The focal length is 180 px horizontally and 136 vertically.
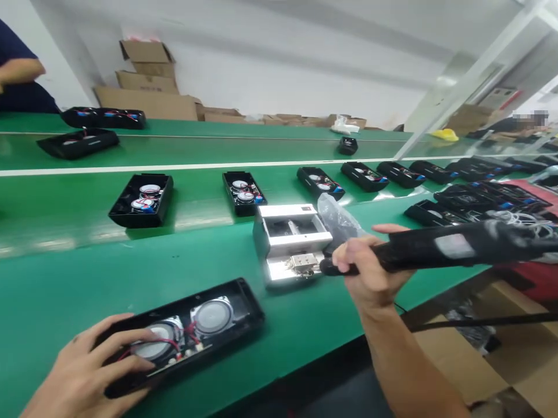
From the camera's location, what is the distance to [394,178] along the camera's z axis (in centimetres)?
90.1

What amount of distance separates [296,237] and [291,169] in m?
0.536

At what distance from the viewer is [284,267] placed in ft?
1.134

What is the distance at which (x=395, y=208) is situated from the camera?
79.1cm

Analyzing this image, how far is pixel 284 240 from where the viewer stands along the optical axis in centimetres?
32.3

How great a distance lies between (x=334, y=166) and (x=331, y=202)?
587 millimetres

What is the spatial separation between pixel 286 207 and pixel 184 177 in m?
0.493

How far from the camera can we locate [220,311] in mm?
288

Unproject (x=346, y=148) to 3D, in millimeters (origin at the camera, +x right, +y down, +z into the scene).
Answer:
(415, -486, 1104)

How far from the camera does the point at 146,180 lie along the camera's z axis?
1.814 ft

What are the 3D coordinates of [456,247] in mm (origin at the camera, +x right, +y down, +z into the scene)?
(127, 37, 126)

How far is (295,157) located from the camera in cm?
119.1

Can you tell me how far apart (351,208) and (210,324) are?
0.774m

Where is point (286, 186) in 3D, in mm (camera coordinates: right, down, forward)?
(33, -123, 752)

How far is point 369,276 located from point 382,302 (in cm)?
5.0

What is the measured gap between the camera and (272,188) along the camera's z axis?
737 mm

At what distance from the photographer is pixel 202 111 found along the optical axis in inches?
91.91

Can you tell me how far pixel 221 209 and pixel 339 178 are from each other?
0.614 m
